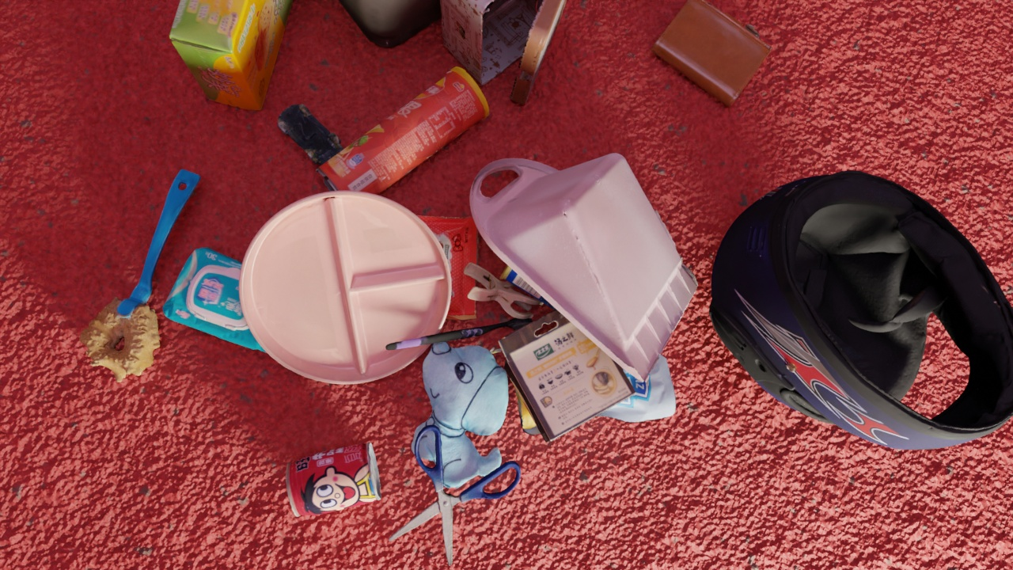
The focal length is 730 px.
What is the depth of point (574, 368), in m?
0.80
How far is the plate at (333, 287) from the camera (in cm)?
81.0
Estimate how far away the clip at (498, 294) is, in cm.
86.0
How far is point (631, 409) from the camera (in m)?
0.85
